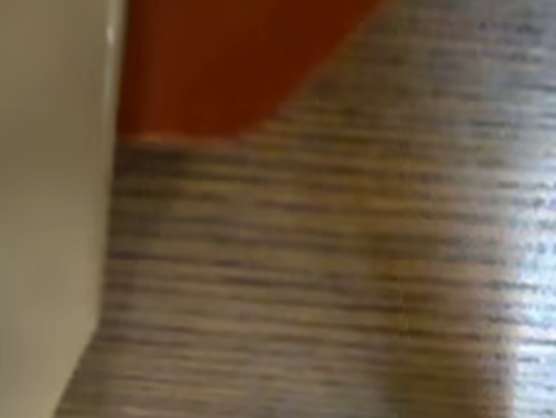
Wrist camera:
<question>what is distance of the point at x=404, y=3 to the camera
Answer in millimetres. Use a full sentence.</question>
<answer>In camera coordinates, the point at x=404, y=3 has a depth of 65 mm.</answer>
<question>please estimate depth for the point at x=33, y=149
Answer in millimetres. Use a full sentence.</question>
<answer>From the lens, the point at x=33, y=149 is about 48 mm away.</answer>
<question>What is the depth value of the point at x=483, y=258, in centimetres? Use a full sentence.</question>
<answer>From the viewpoint of this photo, the point at x=483, y=258 is 8.2 cm away.</answer>
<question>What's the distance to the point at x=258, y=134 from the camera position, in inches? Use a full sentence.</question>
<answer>The depth of the point at x=258, y=134 is 2.7 in.</answer>
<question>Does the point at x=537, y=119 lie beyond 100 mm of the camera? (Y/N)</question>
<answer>N</answer>
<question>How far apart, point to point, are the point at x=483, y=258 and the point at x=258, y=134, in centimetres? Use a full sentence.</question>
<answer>A straight line from the point at x=483, y=258 to the point at x=258, y=134 would be 2.6 cm long.</answer>
